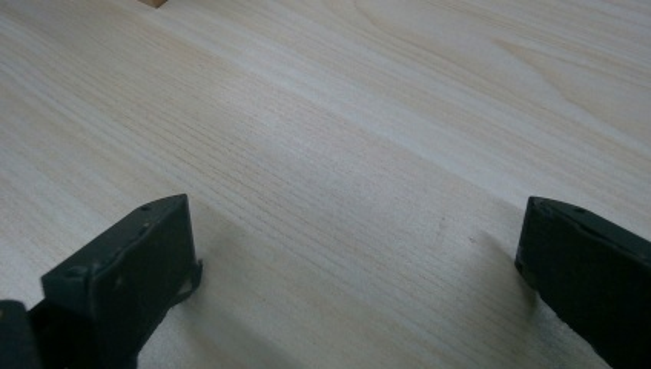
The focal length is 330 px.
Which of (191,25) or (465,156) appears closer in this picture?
(465,156)

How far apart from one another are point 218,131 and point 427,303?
3.53 inches

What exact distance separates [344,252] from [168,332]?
5.4 cm

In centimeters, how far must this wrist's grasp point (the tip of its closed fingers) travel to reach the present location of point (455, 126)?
4.8

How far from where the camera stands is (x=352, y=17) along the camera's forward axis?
0.484 ft

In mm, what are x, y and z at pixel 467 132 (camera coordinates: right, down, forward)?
(51, -18, 120)

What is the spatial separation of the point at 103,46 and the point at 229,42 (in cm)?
5.3

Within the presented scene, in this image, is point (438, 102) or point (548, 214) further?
point (438, 102)

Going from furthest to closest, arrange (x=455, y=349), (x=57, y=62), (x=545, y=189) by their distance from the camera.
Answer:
1. (x=57, y=62)
2. (x=545, y=189)
3. (x=455, y=349)

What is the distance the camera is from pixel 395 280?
0.097 m

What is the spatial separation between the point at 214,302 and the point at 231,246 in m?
0.016

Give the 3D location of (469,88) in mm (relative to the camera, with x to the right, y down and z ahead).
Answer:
(56, -37, 129)

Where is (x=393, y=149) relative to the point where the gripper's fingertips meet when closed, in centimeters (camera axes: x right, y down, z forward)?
(1.5, -1.9, 0.5)

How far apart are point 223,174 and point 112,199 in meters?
0.037

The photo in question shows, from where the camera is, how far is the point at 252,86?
13.0 centimetres

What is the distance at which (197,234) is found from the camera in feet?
0.340

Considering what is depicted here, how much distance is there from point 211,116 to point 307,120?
36 mm

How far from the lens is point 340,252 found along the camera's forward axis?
101mm

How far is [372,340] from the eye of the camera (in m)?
0.090

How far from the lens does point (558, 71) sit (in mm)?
133

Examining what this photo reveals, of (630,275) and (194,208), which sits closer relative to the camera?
(630,275)

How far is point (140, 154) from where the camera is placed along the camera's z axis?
117 millimetres

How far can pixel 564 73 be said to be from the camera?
13.3 cm

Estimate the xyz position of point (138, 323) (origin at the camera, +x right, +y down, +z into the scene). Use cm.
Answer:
(-3.5, 2.6, 6.2)

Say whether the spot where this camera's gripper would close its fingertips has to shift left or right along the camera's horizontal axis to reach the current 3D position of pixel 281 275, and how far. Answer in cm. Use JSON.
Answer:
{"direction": "left", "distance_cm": 2.2}

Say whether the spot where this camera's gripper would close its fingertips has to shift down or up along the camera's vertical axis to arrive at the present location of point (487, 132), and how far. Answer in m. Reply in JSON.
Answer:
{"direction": "up", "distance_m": 0.025}

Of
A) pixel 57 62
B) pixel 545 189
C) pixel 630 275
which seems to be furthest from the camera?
pixel 57 62
